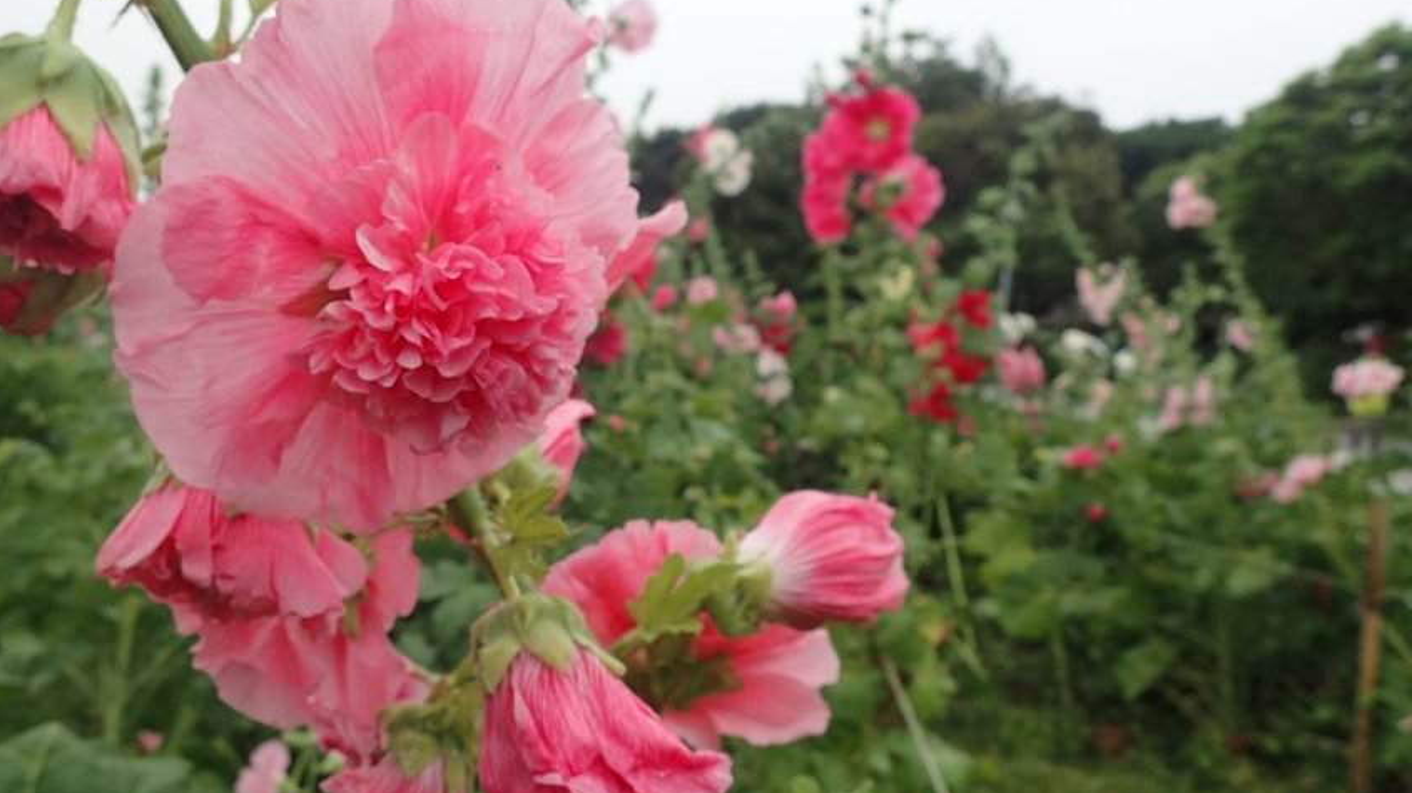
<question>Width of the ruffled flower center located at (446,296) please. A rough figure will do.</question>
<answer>approximately 5 centimeters</answer>
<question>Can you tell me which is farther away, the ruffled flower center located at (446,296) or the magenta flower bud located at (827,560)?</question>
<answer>the magenta flower bud</answer>
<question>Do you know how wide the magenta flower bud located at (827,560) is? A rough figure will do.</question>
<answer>approximately 3 centimeters</answer>
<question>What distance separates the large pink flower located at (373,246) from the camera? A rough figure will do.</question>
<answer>approximately 25 centimeters</answer>
